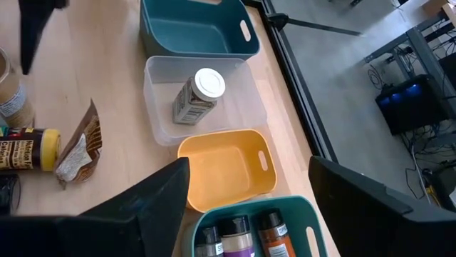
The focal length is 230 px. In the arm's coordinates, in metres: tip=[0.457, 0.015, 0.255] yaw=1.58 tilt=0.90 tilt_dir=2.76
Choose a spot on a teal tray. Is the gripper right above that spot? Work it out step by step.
Teal tray: at (196, 32)
Spot straight below the gripper: (154, 215)
Error right in the picture ≈ 0.032 m
Error up in the picture ≈ 0.356 m
Picture right, in the arm's axes = (cos(yaw), sin(yaw)) = (cos(1.58), sin(1.58)) = (-0.009, 1.000)
Picture up, in the arm's axes = (-sin(yaw), cos(yaw)) = (-1.000, -0.009)
Move = error right * picture right + error up * picture up = 0.032 * (-0.009, 1.000) + 0.356 * (-1.000, -0.009) = (-0.356, 0.029) m
New position = tip + move = (0.457, 0.015) + (-0.356, 0.029) = (0.101, 0.044) m
Length of the move = sqrt((-0.356)^2 + 0.029^2) = 0.357 m
Lined up (within 0.02 m)? 0.357 >= 0.02, so no
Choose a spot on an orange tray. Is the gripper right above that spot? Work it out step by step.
Orange tray: at (224, 168)
Spot straight below the gripper: (154, 215)
Error right in the picture ≈ 0.108 m
Error up in the picture ≈ 0.082 m
Picture right, in the arm's axes = (cos(yaw), sin(yaw)) = (cos(1.58), sin(1.58)) = (-0.009, 1.000)
Picture up, in the arm's axes = (-sin(yaw), cos(yaw)) = (-1.000, -0.009)
Move = error right * picture right + error up * picture up = 0.108 * (-0.009, 1.000) + 0.082 * (-1.000, -0.009) = (-0.083, 0.107) m
New position = tip + move = (0.457, 0.015) + (-0.083, 0.107) = (0.374, 0.122) m
Length of the move = sqrt((-0.083)^2 + 0.107^2) = 0.135 m
Lined up (within 0.02 m)? 0.135 >= 0.02, so no
